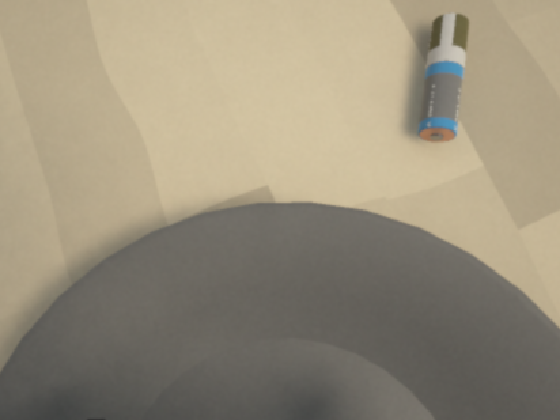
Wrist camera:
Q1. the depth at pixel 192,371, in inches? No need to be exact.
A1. Approximately 7in.

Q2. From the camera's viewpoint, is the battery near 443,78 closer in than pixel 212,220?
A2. No

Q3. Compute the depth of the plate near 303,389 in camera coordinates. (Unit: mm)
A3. The plate near 303,389 sits about 182mm away.

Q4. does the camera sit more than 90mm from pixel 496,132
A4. Yes

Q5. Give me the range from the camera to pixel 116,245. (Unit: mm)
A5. Its depth is about 196mm.

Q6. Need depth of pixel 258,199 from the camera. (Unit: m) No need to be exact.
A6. 0.20m.

